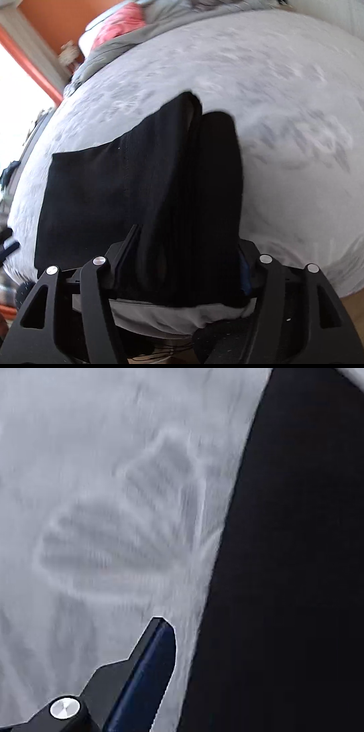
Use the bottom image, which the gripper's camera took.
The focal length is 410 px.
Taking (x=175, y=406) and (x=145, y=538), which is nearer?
(x=145, y=538)

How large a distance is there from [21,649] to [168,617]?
7.1 cm

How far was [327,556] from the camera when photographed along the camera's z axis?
21.2cm

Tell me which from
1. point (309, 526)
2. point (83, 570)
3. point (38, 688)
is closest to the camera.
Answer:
point (38, 688)

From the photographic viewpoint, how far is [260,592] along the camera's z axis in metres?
0.197

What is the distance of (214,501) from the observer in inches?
8.91

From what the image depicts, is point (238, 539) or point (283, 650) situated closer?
point (283, 650)

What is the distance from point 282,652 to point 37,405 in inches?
7.35

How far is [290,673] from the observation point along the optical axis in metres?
0.183

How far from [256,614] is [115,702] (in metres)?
0.120

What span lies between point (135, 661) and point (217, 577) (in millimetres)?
115

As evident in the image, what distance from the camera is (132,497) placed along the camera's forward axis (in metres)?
0.215

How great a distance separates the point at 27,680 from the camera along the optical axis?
169 millimetres

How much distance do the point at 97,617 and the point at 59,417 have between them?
112 mm

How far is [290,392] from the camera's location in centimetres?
26.4

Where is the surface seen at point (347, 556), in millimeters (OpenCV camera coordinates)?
(90, 4, 216)

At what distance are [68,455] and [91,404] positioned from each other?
38 millimetres

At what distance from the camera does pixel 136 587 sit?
0.197m

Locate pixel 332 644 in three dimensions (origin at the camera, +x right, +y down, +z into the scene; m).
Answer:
(0.072, 0.048, 0.192)

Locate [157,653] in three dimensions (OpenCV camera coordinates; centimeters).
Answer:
(-0.7, 2.6, 10.3)

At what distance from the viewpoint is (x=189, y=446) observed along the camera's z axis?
236 mm

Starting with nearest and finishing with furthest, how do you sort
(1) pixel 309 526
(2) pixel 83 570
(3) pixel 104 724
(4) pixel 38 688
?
(3) pixel 104 724, (4) pixel 38 688, (2) pixel 83 570, (1) pixel 309 526
